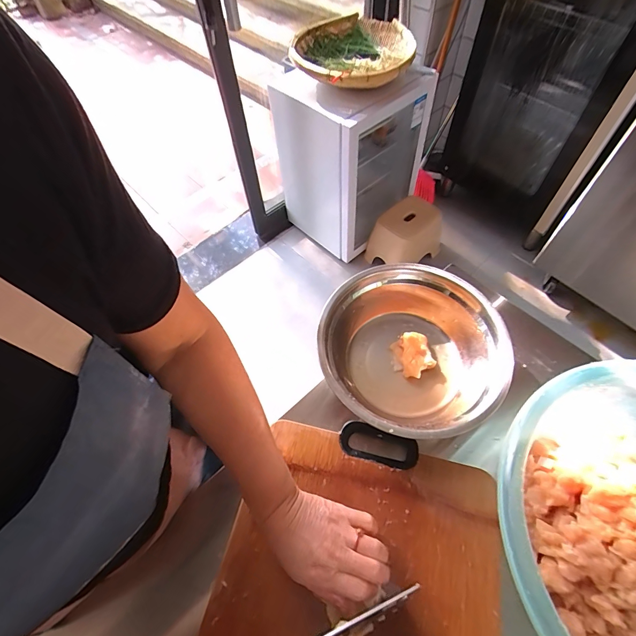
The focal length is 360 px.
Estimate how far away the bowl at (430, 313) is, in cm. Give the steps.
Edges: (318, 351), (513, 351)
True size ≈ 27.1 cm
Apparent size = 513 - 318 = 195 px
Distance from the camera = focal length * true size / apparent size = 360 * 27.1 / 195 = 50.0 cm
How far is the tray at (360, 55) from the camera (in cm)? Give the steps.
Edges: (292, 40), (412, 62)
True size ≈ 30.1 cm
Apparent size = sqrt((412 - 292)^2 + (62 - 40)^2) = 122 px
Distance from the camera = focal length * true size / apparent size = 360 * 30.1 / 122 = 88.8 cm
